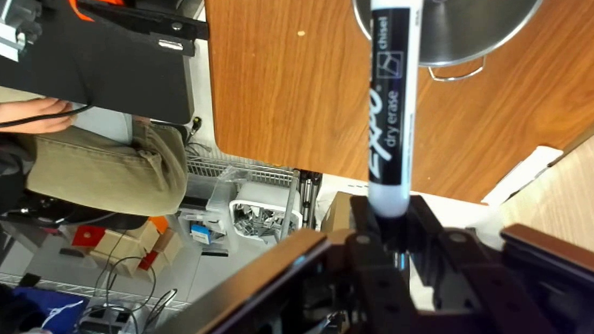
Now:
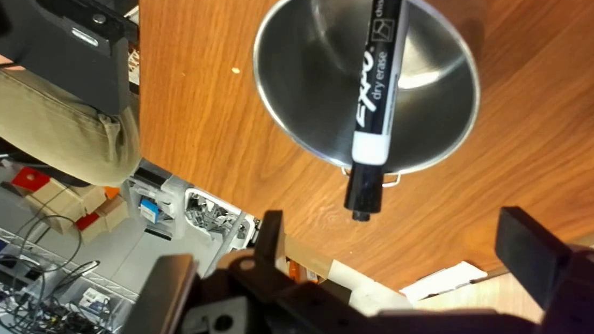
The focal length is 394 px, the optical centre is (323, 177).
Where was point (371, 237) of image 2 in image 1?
[446, 154]
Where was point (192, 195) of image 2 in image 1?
[236, 207]
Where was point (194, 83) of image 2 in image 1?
[263, 60]
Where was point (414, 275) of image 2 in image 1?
[494, 179]
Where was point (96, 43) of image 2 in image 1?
[181, 46]
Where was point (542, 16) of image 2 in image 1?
out of view
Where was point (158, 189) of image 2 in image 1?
[204, 210]
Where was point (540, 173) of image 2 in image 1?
out of view
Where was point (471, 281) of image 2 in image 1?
[548, 165]
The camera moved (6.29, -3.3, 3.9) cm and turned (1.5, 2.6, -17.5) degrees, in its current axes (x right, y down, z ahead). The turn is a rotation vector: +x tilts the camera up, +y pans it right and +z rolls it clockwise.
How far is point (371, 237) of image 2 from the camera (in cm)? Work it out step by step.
In image 1: (446, 154)
Lens distortion: small
Without the rotation = (446, 154) rotated by (-1.5, -2.6, 17.5) degrees = (427, 199)
Shift in x = 427 - 371 = 56 px
Pixels from centre = 427 - 323 = 104 px
Depth = (focal length × move right - pixels from centre × move ahead) / shift = (394 × 6.29 - 104 × 3.9) / 56 = (2478.26 - 405.6) / 56 = 2072.66 / 56 = 37.0 cm
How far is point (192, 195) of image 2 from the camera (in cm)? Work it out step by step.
In image 1: (236, 207)
Lens distortion: small
Without the rotation = (236, 207) rotated by (-1.5, -2.6, 17.5) degrees = (211, 187)
Shift in x = 211 - 192 = 19 px
Pixels from centre = 211 - 323 = -112 px
Depth = (focal length × move right - pixels from centre × move ahead) / shift = (394 × 6.29 - (-112) × 3.9) / 19 = (2478.26 - (-436.8)) / 19 = 2915.06 / 19 = 153.4 cm
